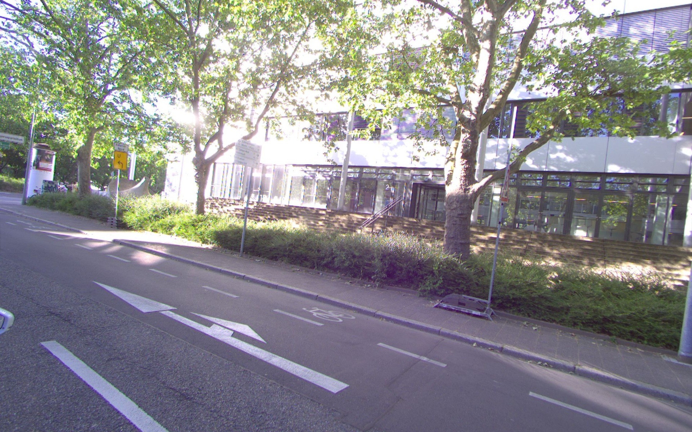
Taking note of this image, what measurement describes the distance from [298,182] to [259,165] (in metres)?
17.1

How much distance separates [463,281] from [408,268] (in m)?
1.30

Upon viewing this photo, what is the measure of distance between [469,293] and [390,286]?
1881 mm

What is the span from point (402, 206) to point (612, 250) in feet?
38.3

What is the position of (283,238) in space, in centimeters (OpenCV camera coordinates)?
(-215, 41, 1189)

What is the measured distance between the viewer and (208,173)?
1439cm

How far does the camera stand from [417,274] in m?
8.61

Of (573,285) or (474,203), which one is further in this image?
(474,203)

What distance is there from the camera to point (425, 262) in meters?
8.43

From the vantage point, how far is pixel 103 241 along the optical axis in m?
11.9

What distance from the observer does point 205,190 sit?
46.3 feet

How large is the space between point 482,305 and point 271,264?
6075mm

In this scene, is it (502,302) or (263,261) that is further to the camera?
(263,261)

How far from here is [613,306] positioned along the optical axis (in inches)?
263

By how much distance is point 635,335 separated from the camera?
6.37 metres

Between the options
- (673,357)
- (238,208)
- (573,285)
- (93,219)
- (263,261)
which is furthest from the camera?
(238,208)

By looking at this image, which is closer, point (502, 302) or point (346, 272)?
point (502, 302)

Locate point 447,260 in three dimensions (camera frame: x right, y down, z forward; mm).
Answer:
(2360, 783, 8394)

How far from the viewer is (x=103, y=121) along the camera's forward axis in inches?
812

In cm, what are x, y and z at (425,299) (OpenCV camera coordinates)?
(177, 162, 811)

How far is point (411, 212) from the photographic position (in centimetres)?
2267

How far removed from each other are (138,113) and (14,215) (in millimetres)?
7992

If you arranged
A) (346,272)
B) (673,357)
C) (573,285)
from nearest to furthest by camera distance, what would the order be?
(673,357)
(573,285)
(346,272)
